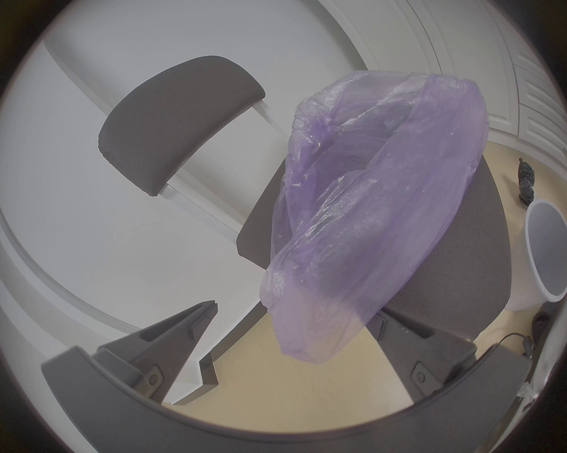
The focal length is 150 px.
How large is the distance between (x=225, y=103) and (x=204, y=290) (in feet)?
1.88

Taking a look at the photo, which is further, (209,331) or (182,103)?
(209,331)

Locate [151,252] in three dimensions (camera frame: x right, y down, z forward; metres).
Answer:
(-0.399, 0.076, 0.373)

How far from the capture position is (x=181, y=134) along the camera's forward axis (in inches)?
8.70

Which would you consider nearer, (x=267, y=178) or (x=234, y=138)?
(x=234, y=138)

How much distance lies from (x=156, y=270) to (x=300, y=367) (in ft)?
1.98

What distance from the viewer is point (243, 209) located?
740 mm

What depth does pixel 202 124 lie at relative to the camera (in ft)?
0.79

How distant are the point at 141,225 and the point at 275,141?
2.141ft

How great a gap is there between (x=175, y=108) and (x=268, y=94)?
0.56 meters

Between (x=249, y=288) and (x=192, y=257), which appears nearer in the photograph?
(x=192, y=257)

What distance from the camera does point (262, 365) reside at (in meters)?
0.52

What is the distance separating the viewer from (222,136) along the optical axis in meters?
0.58

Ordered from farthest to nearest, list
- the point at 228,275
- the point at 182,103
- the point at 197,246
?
the point at 228,275, the point at 197,246, the point at 182,103

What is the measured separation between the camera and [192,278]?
46.1cm

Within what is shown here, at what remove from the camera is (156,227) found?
36.1 cm

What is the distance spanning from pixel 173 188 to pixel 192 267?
0.31 m

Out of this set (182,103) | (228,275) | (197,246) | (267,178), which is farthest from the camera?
(267,178)

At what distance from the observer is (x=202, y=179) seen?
1.969 feet

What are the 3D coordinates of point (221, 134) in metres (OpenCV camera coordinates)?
(-0.265, -0.402, 0.567)

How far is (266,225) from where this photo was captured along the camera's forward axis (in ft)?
0.83

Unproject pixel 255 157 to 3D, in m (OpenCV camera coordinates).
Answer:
(-0.128, -0.328, 0.678)

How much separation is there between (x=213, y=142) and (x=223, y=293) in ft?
2.03
